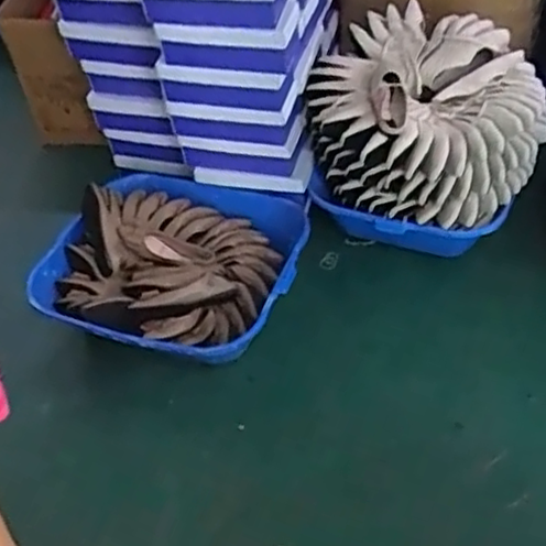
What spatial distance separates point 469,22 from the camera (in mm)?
1839

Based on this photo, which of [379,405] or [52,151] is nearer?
[379,405]

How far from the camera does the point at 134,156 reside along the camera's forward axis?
221.3 centimetres

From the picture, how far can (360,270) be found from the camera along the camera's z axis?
2.002 meters

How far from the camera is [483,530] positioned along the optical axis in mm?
1372

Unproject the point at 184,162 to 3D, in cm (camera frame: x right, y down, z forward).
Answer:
(-24.4, -30.5, 206.9)

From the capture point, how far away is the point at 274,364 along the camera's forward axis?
6.094 ft

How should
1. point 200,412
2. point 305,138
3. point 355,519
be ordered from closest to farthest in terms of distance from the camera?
point 355,519 < point 200,412 < point 305,138

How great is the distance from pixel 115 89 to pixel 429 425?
1.240 metres

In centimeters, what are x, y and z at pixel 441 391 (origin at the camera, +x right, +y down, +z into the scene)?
(40.2, 28.2, 169.1)

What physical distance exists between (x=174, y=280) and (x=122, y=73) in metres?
0.616

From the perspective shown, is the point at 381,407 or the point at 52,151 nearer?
the point at 381,407

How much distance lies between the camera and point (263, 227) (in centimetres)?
192.4

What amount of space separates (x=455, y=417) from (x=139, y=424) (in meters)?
0.714

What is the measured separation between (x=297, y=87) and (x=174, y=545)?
1128 mm

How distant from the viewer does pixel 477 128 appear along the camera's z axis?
163.6 cm

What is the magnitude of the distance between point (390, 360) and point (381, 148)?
0.540 meters

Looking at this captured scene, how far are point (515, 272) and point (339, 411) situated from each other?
58.2 cm

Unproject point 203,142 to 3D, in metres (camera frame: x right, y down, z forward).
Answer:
(-0.183, -0.344, 1.977)

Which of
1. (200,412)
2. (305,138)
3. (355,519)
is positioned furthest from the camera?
(305,138)

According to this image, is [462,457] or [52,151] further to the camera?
[52,151]

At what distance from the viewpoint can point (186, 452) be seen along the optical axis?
158.2 centimetres

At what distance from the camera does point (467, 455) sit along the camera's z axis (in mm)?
1523
